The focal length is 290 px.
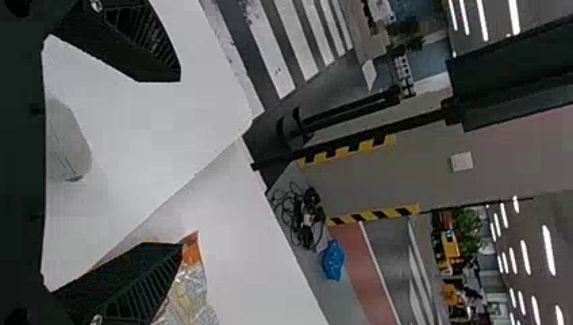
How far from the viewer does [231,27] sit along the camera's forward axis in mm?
2035

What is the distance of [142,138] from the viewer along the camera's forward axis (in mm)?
358

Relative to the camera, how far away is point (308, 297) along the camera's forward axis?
2.285ft

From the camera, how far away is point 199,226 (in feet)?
1.502

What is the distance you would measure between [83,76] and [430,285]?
348.70 inches

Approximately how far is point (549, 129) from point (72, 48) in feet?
7.705

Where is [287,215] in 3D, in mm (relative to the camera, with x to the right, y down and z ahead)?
(-28, 393, 2111)

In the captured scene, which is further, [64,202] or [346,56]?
[346,56]

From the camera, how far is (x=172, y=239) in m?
0.412

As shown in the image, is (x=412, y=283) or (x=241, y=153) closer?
(x=241, y=153)

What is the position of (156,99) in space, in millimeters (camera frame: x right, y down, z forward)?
(-179, -82, 387)

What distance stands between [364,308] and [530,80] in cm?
277.2

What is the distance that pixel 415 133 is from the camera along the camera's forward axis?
6.862 feet

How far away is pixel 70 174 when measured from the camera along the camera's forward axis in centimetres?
25.2

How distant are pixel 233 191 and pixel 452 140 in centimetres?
191.4

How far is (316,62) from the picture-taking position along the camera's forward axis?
3.530 m

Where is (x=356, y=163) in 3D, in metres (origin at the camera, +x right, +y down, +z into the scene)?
(0.513, 0.016, 2.323)

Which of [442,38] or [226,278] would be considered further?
[442,38]

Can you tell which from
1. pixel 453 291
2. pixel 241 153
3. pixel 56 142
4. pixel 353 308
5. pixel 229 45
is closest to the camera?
pixel 56 142

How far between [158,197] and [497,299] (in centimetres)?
1651.4

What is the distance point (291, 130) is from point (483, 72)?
4.714ft

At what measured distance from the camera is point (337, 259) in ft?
8.237

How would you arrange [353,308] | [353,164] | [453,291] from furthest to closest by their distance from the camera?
[453,291]
[353,308]
[353,164]
